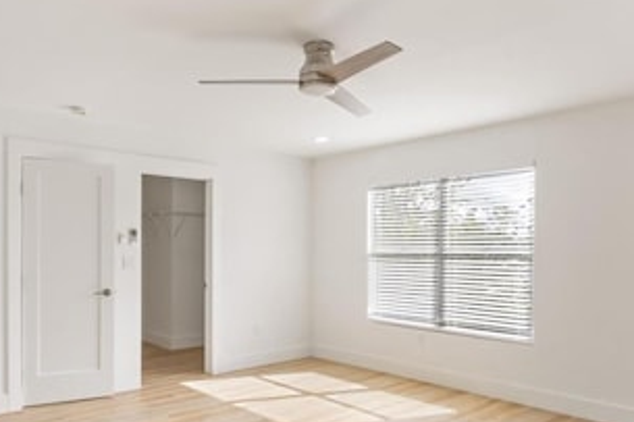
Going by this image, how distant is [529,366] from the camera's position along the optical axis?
463 centimetres

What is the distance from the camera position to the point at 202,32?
289cm

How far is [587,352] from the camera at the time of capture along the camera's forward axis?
4.30 metres

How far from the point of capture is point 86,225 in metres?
4.67

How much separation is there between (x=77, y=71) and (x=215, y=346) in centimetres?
312

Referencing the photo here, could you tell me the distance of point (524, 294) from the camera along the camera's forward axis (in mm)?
4758

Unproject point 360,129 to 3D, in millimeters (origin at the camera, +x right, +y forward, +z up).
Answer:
(376, 5102, 703)

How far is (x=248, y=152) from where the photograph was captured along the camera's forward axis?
6.04 m

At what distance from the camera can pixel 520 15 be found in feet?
8.98

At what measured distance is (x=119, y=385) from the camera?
4834 mm

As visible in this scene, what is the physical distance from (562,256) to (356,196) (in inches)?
90.2

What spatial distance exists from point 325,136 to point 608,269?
2616 mm

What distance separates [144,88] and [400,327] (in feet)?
11.0

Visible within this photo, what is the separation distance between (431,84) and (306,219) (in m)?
3.11

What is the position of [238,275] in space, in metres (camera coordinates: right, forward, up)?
(-0.84, 5.91, -0.69)

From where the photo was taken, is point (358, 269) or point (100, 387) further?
point (358, 269)

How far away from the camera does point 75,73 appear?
355 centimetres

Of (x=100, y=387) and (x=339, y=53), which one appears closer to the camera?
(x=339, y=53)

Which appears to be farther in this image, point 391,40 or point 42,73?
point 42,73

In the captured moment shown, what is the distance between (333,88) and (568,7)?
1122mm

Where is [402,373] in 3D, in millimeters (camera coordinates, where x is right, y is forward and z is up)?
(836, 5569, -1617)

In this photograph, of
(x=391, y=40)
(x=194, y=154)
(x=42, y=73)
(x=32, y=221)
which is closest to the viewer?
(x=391, y=40)

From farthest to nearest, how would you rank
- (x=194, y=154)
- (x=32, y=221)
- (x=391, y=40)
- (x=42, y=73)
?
(x=194, y=154)
(x=32, y=221)
(x=42, y=73)
(x=391, y=40)
